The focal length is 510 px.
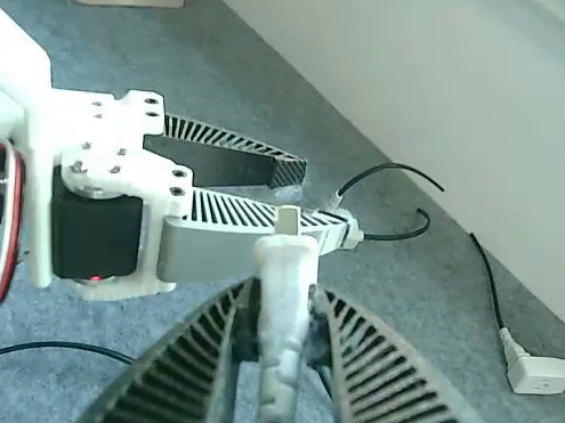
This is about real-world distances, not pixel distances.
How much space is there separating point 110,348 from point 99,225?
22.5 centimetres

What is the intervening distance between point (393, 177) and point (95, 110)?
1.352 ft

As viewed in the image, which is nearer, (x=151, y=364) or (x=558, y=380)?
(x=151, y=364)

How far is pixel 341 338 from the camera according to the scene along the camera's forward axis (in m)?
0.103

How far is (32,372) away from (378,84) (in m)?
0.462

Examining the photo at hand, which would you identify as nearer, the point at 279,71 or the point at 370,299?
the point at 370,299

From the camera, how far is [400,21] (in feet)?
1.823

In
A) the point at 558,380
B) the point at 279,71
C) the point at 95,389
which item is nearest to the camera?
the point at 95,389

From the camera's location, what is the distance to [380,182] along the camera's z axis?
0.523 m

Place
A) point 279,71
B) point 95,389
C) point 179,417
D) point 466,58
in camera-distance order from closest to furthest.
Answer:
1. point 179,417
2. point 95,389
3. point 466,58
4. point 279,71

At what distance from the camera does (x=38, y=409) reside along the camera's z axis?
0.314 m

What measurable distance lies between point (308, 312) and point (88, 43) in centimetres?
51.0

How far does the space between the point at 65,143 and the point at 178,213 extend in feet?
0.115

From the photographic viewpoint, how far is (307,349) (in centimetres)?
11.3

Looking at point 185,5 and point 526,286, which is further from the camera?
point 185,5

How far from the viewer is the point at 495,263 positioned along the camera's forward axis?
1.674 ft

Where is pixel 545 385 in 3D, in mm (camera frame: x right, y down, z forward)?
(221, 147, 426)

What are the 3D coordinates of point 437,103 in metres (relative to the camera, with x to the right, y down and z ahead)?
(0.173, -0.121, 0.559)

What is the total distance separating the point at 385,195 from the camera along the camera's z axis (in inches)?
20.24

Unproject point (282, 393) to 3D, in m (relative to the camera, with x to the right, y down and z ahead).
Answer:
(0.000, 0.036, 0.104)

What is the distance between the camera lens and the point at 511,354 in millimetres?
437

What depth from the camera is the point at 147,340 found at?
0.356 meters

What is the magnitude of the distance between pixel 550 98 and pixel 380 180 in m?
0.178
